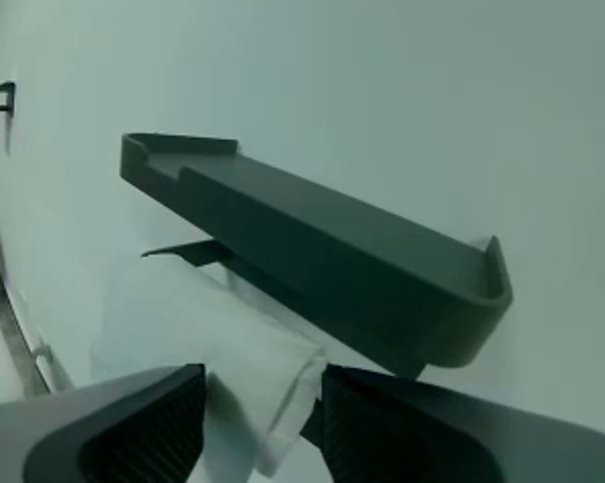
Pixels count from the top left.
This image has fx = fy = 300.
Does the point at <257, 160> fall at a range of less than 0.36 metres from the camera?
yes
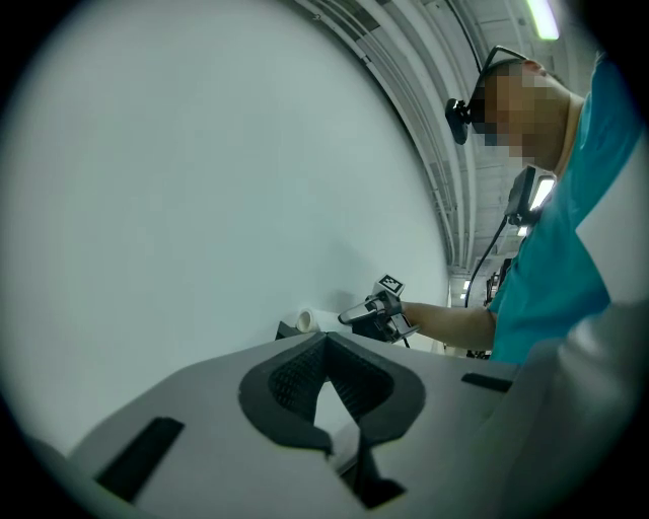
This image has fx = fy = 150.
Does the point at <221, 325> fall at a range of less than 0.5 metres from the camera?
yes
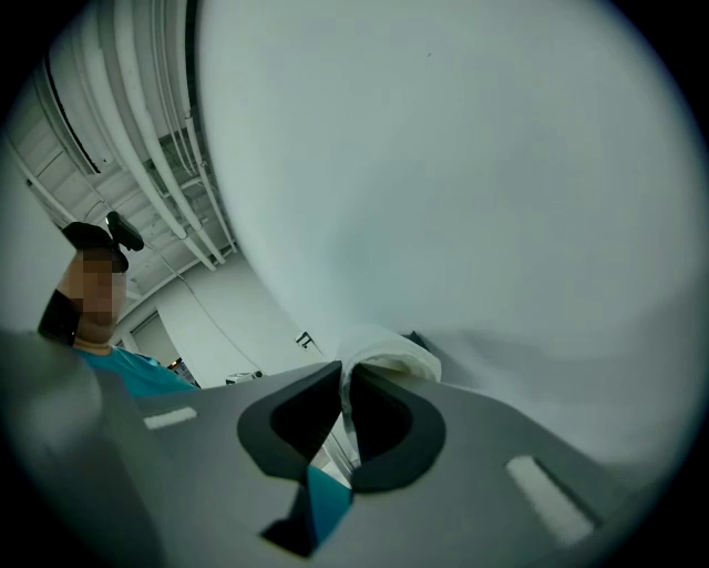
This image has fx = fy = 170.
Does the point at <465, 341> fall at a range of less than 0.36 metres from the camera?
yes
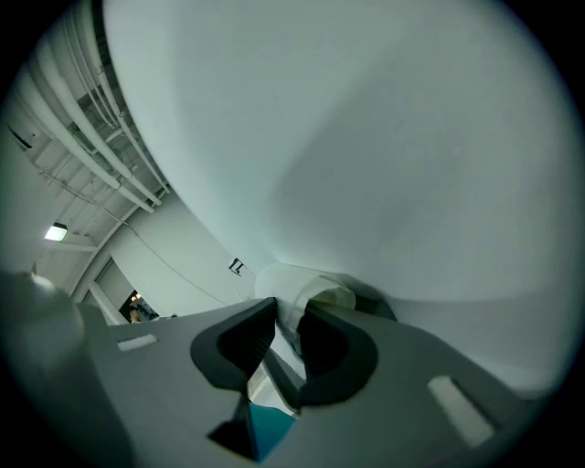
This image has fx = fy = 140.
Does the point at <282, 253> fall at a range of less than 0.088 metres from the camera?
no
